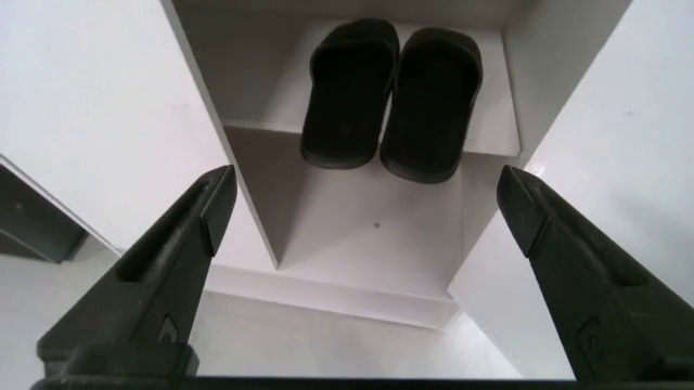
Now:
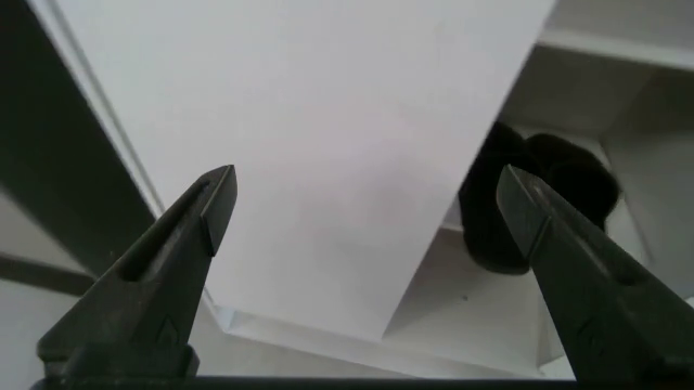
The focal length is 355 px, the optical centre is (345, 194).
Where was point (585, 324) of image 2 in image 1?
on the gripper
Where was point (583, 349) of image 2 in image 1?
on the gripper
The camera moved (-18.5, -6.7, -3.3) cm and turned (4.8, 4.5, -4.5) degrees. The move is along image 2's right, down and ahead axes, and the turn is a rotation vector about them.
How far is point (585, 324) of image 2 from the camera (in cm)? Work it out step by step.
In image 1: it moves with the camera, so can't triangulate
Depth ≈ 8.4 cm
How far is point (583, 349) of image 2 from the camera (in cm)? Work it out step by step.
In image 1: it moves with the camera, so can't triangulate
Depth ≈ 8.5 cm
